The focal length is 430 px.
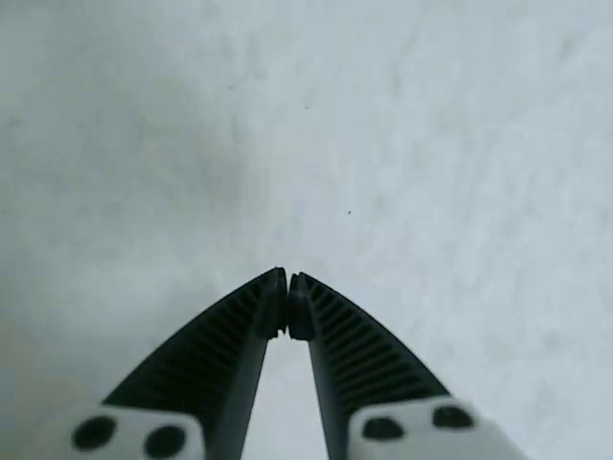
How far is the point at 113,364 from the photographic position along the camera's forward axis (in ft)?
0.59

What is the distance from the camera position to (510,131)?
0.555ft

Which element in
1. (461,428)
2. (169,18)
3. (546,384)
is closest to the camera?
(461,428)

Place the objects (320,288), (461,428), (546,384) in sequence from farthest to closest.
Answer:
(546,384), (320,288), (461,428)

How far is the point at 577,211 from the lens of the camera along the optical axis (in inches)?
6.86

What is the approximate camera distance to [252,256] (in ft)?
0.57

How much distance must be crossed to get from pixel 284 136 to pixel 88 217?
0.274ft

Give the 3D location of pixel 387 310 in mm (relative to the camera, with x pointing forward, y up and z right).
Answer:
(179, -33, 30)

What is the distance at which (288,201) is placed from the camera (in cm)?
17.1

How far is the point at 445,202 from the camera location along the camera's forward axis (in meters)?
0.17

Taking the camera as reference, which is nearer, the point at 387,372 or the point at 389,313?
the point at 387,372

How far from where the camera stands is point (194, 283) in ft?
0.57

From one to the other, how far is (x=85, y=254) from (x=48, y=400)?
0.07 m

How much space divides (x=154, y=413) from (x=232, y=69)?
127 mm

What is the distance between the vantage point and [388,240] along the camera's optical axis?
0.17 meters

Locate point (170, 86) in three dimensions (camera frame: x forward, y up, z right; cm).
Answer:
(16.4, 5.4, -5.5)

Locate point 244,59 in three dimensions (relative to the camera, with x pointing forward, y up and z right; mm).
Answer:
(163, 64, -27)

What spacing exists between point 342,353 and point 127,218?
0.11 m

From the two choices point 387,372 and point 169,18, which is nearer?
point 387,372

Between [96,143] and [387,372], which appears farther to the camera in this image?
[96,143]

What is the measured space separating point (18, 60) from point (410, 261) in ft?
0.56

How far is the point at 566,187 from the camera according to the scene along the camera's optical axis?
0.17 metres

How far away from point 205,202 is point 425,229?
0.09m
